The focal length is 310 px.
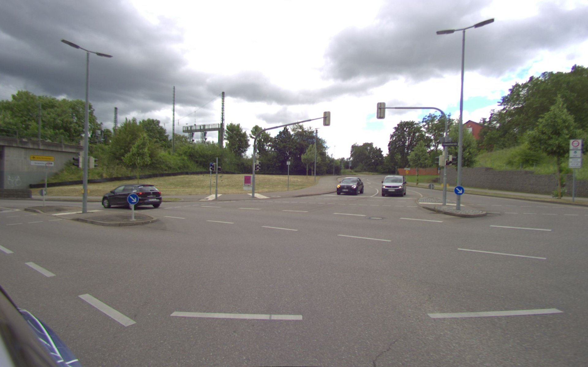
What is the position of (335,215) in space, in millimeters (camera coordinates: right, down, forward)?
(2066, 1413, 13606)

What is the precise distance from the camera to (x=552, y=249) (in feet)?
21.1

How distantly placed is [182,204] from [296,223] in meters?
13.3

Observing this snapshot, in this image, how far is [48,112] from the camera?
64.4m

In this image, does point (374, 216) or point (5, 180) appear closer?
point (374, 216)

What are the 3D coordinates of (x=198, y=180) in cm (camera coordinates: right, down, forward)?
(-1250, -25, 4212)

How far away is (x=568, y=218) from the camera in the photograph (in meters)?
11.5

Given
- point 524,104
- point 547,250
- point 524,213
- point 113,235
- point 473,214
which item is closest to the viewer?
point 547,250

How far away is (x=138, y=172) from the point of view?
135ft

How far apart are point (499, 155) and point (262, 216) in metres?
44.9

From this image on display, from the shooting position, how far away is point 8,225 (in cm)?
1256

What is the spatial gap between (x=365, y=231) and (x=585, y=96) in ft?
211

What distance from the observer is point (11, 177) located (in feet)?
109

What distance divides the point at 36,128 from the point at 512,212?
239ft

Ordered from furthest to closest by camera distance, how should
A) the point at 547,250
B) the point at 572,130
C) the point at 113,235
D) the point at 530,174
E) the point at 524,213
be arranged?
1. the point at 530,174
2. the point at 572,130
3. the point at 524,213
4. the point at 113,235
5. the point at 547,250

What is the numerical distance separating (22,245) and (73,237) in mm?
1319

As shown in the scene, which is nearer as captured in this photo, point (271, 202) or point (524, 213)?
point (524, 213)

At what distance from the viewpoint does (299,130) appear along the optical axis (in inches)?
3039

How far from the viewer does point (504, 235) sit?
8.06 m

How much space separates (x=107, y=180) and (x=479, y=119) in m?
70.9

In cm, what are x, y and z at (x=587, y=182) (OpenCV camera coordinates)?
(2421, 3, 2482)

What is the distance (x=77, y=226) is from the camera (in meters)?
11.8
